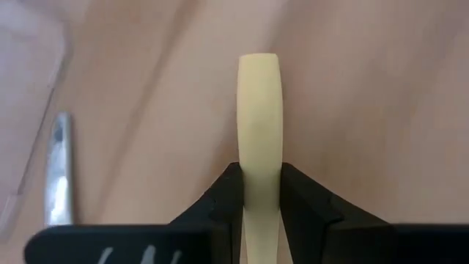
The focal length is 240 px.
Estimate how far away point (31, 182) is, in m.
0.119
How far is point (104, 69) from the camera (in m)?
0.116
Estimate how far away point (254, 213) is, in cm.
9.5
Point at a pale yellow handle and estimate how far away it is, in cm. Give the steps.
Location: (258, 182)
Edge pixels: (239, 158), (282, 158)
Size in pixels = 282 − 239 = 43 px
Real size ≈ 1.7 cm
Depth = focal length × real size ÷ size in pixels = 240 × 1.7 ÷ 43 = 9.5 cm
